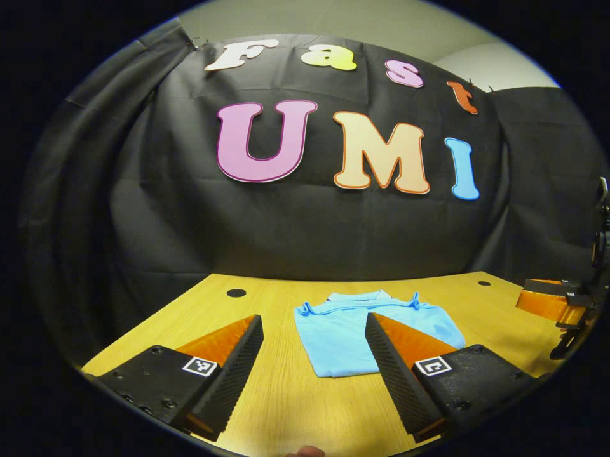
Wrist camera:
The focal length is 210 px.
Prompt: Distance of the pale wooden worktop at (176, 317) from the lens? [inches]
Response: 13.1 inches

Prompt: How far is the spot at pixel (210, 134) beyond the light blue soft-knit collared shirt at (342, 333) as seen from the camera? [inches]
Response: 9.2 inches

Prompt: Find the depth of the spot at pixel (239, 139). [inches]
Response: 22.4 inches

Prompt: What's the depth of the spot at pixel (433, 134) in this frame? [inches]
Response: 22.5 inches

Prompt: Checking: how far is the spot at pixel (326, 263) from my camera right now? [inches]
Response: 24.0 inches

